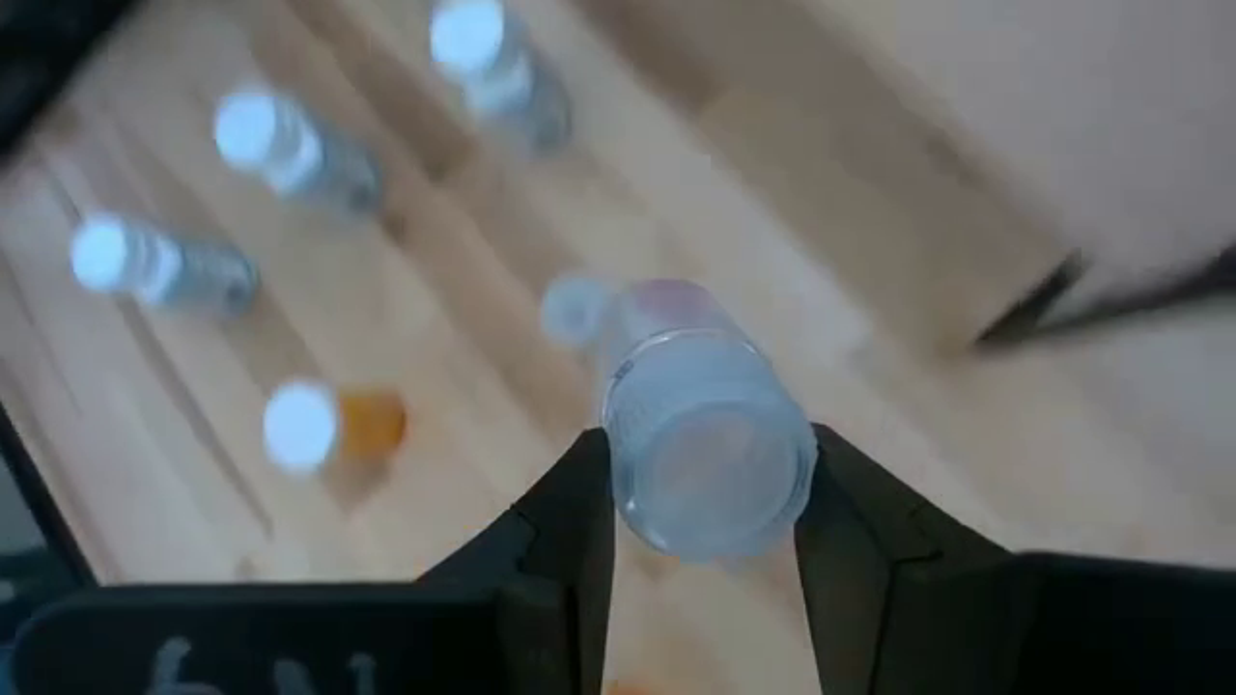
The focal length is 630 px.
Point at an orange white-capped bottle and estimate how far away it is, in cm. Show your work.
Position in the image: (329, 423)
Edge pixels: (265, 427), (406, 427)
Span in the image = 406 − 265 = 141 px
Actual span ≈ 7.5 cm
Depth = focal length × actual span / span in the image = 630 × 7.5 / 141 = 33.5 cm
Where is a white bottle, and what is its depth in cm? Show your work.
Position in the image: (182, 273)
Edge pixels: (154, 306), (171, 238)
Span in the image = √((171 − 154)² + (306 − 238)²) = 70 px
Actual span ≈ 4.1 cm
Depth = focal length × actual span / span in the image = 630 × 4.1 / 70 = 36.9 cm
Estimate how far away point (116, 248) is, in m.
0.351
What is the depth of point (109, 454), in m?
0.466
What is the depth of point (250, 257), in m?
0.440
